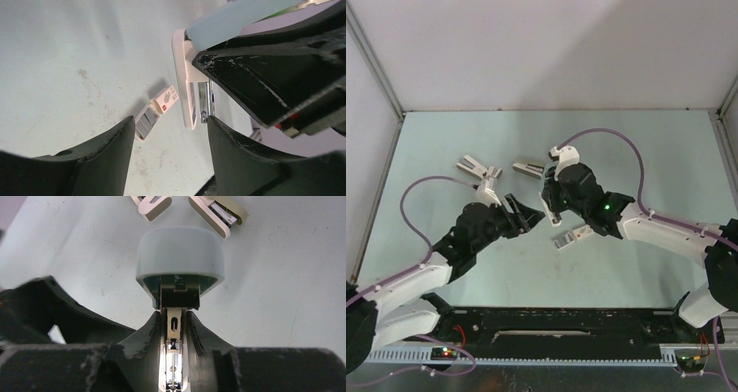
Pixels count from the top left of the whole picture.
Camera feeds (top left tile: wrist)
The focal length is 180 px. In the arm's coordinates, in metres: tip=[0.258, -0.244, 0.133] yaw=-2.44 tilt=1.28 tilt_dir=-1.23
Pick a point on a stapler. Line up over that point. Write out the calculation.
Stapler: pixel (190, 102)
Going straight down, the gripper lands at: (98, 126)
Gap right in the picture: about 0.018 m
Gap up in the picture: about 0.016 m
Picture right, in the arm's axes = (cos(yaw), sin(yaw)) = (cos(-2.44), sin(-2.44)) = (-0.764, -0.645)
Picture up, in the arm's axes = (-sin(yaw), cos(yaw)) = (0.645, -0.764)
Move = gap right * picture right + gap up * picture up = 0.018 * (-0.764, -0.645) + 0.016 * (0.645, -0.764) = (-0.003, -0.024) m
Target = tip + move = (0.258, -0.244) + (-0.003, -0.024) = (0.255, -0.268) m
Distance to move = sqrt((-0.003)^2 + (-0.024)^2) = 0.024 m
Lined up already (within 0.02 m)? 0.024 >= 0.02, so no
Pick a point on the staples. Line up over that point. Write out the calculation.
Staples: pixel (163, 100)
Going straight down, the gripper lands at: (98, 126)
Gap right in the picture: about 0.105 m
Gap up in the picture: about 0.050 m
Picture right, in the arm's axes = (cos(yaw), sin(yaw)) = (cos(-2.44), sin(-2.44)) = (-0.764, -0.645)
Picture up, in the arm's axes = (-sin(yaw), cos(yaw)) = (0.645, -0.764)
Move = gap right * picture right + gap up * picture up = 0.105 * (-0.764, -0.645) + 0.050 * (0.645, -0.764) = (-0.048, -0.106) m
Target = tip + move = (0.258, -0.244) + (-0.048, -0.106) = (0.210, -0.350) m
Distance to move = sqrt((-0.048)^2 + (-0.106)^2) = 0.116 m
Lined up already (within 0.02 m)? 0.116 >= 0.02, so no
